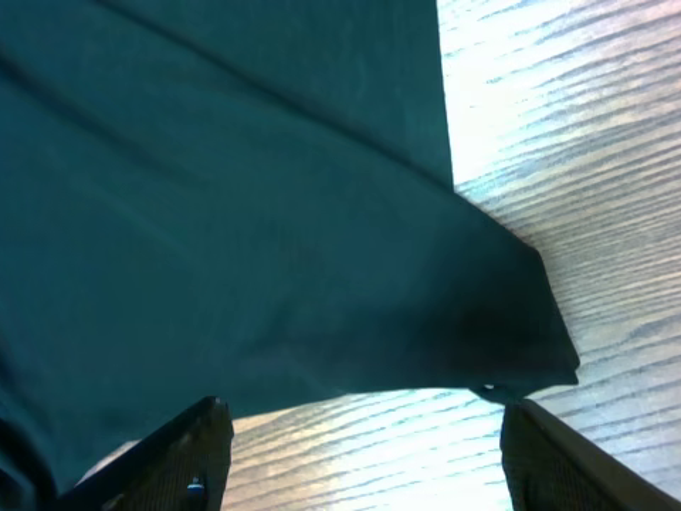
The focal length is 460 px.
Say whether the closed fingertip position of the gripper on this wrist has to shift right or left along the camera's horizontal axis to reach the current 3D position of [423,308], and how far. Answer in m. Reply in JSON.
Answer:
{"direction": "right", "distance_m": 0.039}

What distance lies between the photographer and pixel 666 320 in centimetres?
21.1

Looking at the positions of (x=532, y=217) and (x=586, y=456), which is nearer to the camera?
(x=586, y=456)

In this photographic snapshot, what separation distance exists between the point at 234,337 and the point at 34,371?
162 millimetres

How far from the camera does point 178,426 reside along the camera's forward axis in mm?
79

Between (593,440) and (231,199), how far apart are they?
0.23m

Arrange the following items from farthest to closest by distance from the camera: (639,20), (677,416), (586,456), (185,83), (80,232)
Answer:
(80,232)
(185,83)
(677,416)
(639,20)
(586,456)

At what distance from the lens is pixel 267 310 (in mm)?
269

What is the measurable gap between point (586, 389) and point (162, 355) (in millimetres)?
248

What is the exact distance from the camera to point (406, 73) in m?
0.22

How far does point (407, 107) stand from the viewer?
0.742 ft

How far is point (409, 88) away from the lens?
0.22 meters

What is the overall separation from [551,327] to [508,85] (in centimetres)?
12.0

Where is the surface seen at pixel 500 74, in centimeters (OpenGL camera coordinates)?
(7.5, 8.5, -21.1)

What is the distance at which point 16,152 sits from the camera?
295 mm

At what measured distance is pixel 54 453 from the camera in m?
0.34

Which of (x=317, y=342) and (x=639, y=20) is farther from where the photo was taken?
(x=317, y=342)

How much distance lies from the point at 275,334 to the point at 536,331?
0.470ft

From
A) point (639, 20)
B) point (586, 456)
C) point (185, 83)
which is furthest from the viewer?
point (185, 83)

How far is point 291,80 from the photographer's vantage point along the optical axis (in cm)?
24.0

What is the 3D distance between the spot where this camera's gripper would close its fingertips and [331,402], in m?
0.18

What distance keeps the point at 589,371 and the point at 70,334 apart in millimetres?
319

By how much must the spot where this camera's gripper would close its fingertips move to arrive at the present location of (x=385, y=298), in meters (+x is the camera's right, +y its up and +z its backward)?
(0.019, 0.011, -0.152)

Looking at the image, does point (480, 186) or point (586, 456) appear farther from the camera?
point (480, 186)

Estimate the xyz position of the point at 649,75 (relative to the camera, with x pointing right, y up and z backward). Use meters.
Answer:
(0.136, 0.079, -0.194)

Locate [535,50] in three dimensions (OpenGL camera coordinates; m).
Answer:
(0.090, 0.094, -0.205)

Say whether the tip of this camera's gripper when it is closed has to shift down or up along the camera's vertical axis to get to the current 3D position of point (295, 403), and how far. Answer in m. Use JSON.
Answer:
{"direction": "down", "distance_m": 0.054}
